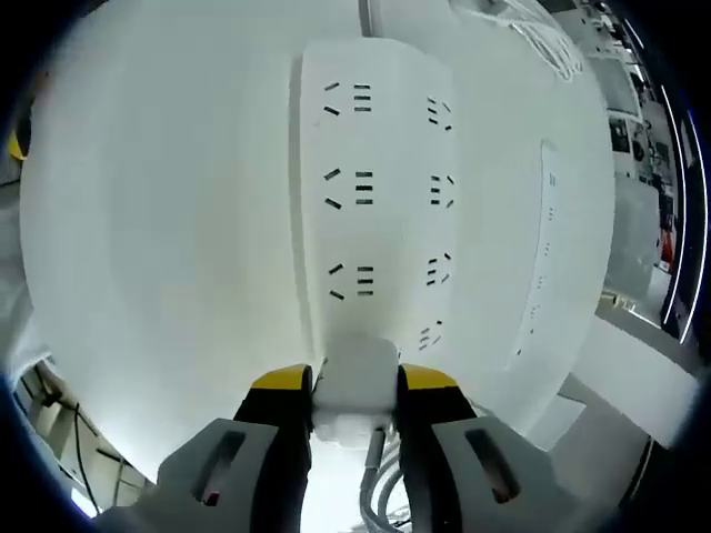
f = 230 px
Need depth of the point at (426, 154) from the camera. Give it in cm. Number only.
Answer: 11.0
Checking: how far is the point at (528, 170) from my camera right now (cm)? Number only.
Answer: 17.3
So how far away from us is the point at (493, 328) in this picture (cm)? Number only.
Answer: 21.6
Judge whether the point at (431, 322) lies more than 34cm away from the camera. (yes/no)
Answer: No.
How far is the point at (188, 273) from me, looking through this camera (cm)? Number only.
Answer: 11.6
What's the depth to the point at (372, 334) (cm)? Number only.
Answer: 12.5
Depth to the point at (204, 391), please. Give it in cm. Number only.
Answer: 13.8
